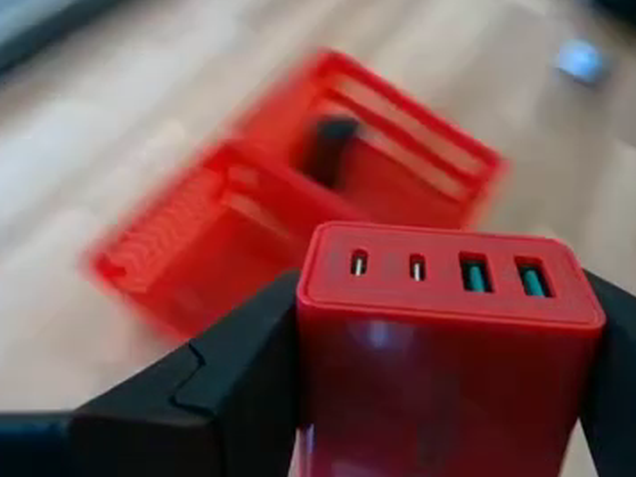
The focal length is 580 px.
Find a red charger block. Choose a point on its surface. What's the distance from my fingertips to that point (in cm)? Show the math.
Where the fingertips would meet: pixel (431, 309), depth ≈ 11.0 cm
Red charger block: pixel (451, 317), depth ≈ 8.2 cm
Forward = object depth − fingertip depth = 8.2 − 11.0 = -2.8 cm
Right of the fingertips ≈ 0.0 cm
Down from the fingertips ≈ -0.4 cm
Distance = √(forward² + right² + down²) = √((-2.8)² + 0.0² + (-0.4)²) = 2.8 cm
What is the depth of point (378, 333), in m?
0.083
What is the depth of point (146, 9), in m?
0.481
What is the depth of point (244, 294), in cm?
35.9
